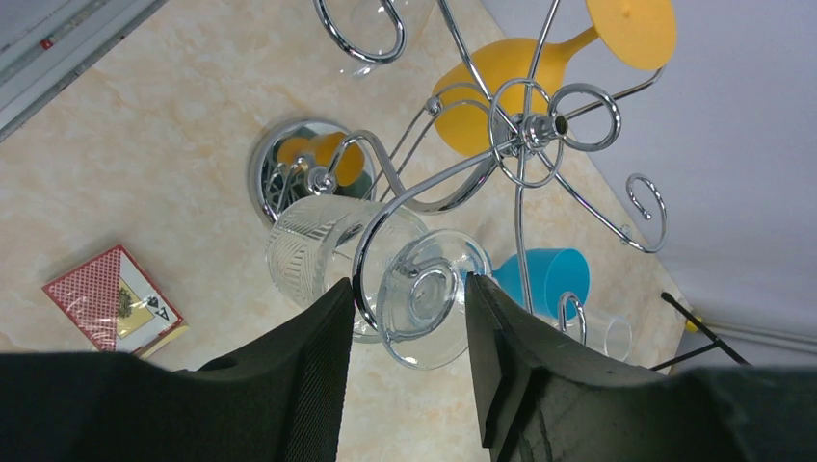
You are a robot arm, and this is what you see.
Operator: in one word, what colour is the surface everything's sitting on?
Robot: beige
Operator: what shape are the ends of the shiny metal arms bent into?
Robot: round loops or curls
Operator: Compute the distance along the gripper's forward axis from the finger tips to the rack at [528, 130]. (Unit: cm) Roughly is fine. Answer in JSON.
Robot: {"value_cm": 9}
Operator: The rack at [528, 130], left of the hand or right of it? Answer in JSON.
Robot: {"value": "right"}
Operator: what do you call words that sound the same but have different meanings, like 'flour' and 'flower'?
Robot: homophones
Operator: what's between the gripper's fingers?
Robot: a clear glass
